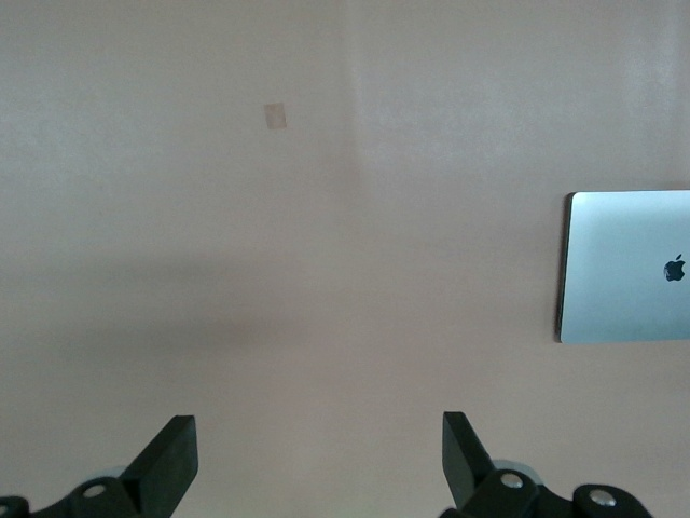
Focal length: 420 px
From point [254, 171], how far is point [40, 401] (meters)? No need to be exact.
I get 0.44 meters.

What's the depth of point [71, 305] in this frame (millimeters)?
545 millimeters, roughly.

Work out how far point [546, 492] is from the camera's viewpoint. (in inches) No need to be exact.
Its depth is about 4 inches.

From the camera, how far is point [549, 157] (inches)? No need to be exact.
Depth: 21 inches.

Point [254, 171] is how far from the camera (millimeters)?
About 524 millimeters from the camera.

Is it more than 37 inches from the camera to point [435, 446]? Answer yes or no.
No.

